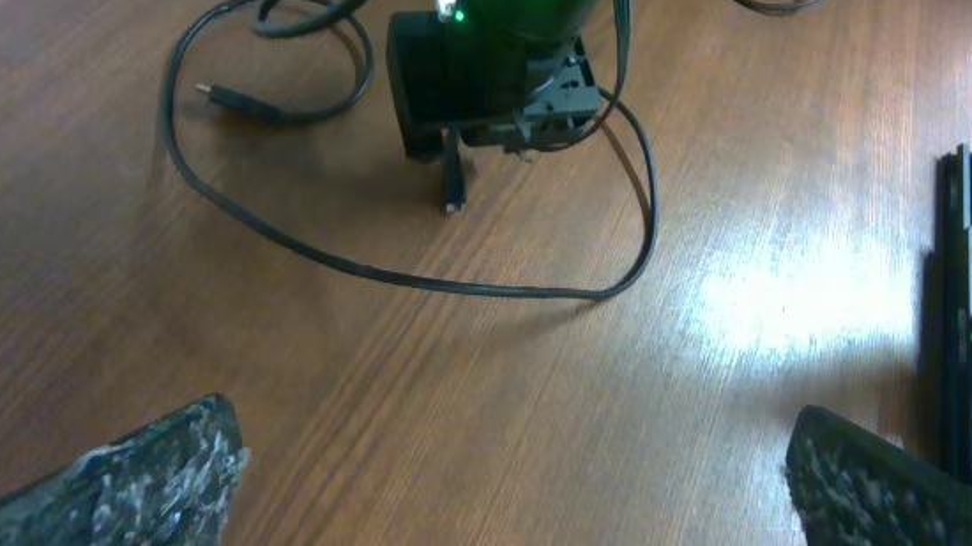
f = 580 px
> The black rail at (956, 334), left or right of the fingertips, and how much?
302 millimeters to the right.
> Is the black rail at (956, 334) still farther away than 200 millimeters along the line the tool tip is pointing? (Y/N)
Y.
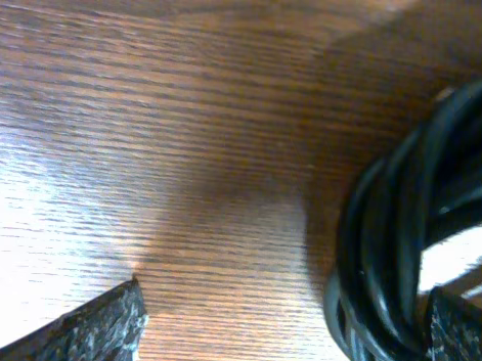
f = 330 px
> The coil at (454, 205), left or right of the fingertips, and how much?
38 millimeters to the right.
